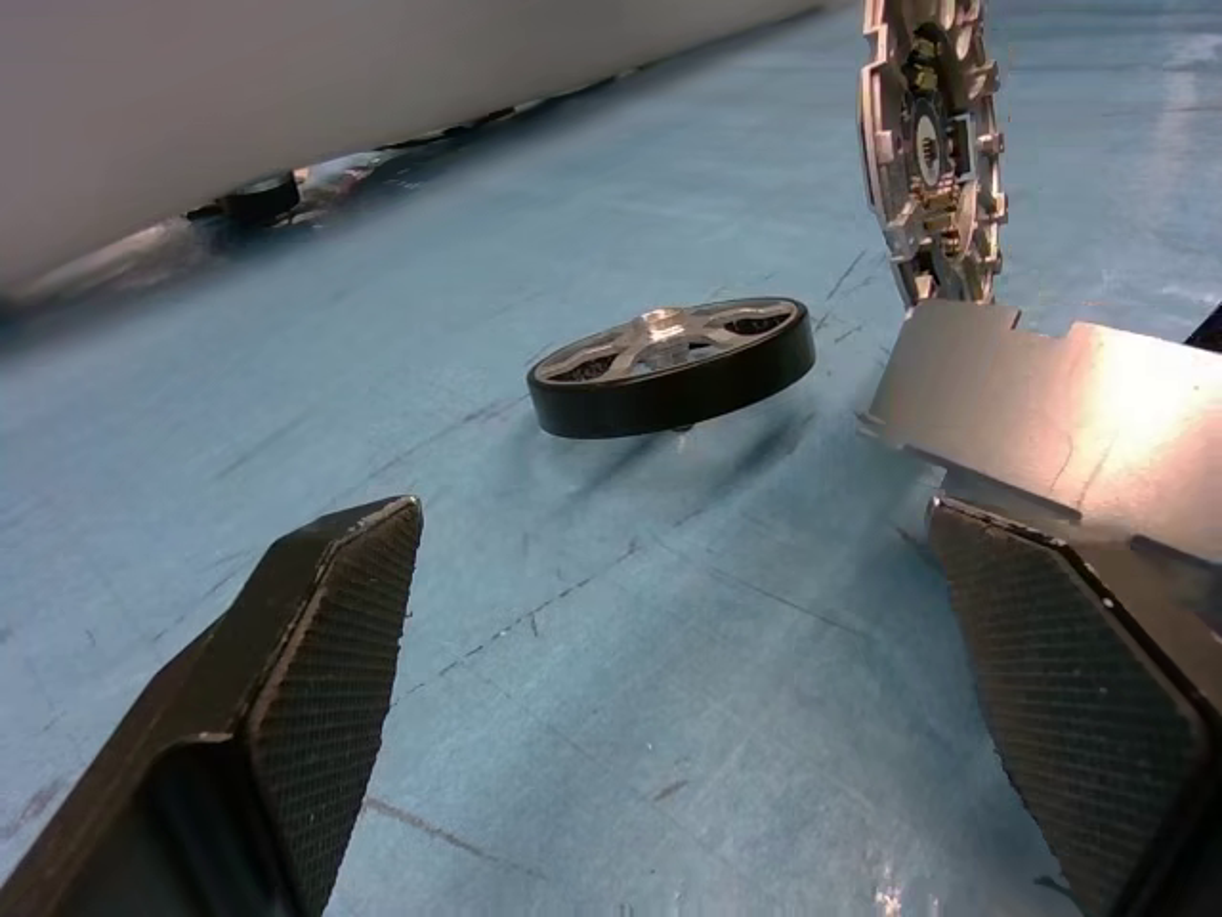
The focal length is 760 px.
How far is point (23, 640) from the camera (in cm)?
20.4
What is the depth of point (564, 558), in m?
0.189
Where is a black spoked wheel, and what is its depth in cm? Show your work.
Location: (676, 367)
Edges: (536, 413), (808, 322)
Apparent size = √((808 − 536)² + (413 − 322)²) = 287 px
True size ≈ 7.4 cm
Depth = focal length × true size / apparent size = 760 × 7.4 / 287 = 19.6 cm
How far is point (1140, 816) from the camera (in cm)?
6.3
